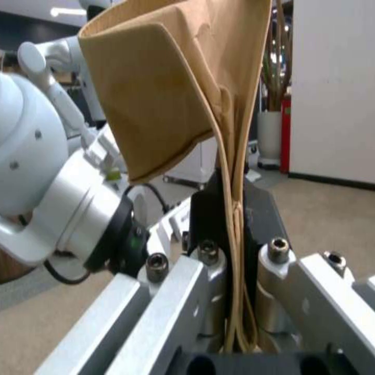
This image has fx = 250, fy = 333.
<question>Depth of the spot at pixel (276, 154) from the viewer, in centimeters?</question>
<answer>About 272.8cm.</answer>
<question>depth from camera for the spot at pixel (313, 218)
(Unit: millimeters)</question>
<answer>About 1501mm.</answer>
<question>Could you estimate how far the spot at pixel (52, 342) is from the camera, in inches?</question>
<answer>About 32.8in.</answer>
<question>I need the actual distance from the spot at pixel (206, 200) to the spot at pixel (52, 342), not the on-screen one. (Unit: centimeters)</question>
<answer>About 91.3cm.</answer>
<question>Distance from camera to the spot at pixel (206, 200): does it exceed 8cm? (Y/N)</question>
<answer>Y.</answer>
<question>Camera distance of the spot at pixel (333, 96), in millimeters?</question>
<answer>About 1982mm.</answer>
